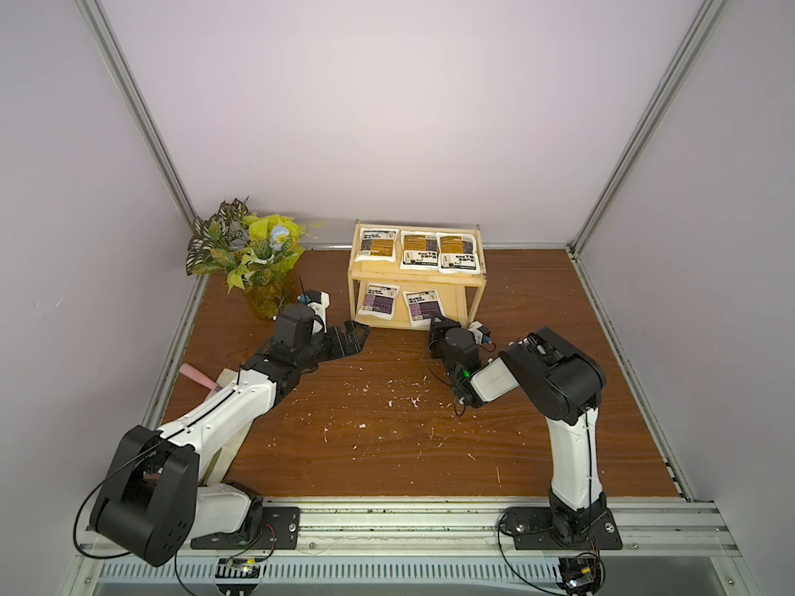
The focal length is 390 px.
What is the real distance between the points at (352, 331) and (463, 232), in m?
0.41
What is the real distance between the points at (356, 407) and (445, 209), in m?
0.62
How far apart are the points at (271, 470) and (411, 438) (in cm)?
31.0
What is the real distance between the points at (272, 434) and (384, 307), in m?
0.41
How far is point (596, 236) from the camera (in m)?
1.20
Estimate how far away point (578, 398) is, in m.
0.55
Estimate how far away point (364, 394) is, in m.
0.93
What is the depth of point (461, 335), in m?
0.82
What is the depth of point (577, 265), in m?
1.25
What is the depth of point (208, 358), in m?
1.00
